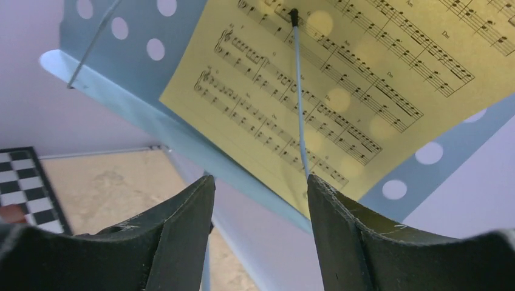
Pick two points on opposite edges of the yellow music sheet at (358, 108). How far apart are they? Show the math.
Actual size: about 27.0 cm
Endpoints: (169, 108), (483, 108)
Size in pixels = 483 - 169 = 314 px
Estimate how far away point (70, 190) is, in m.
0.648
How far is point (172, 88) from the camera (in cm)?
26.3
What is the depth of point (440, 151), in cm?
21.3
